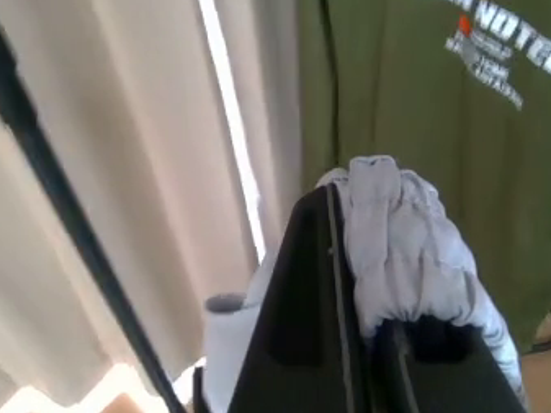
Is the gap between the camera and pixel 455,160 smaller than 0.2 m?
nope

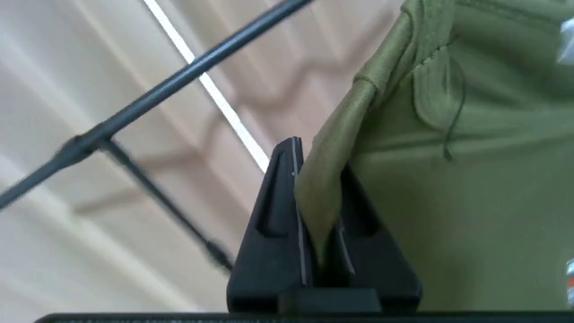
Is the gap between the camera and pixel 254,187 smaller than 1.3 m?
yep

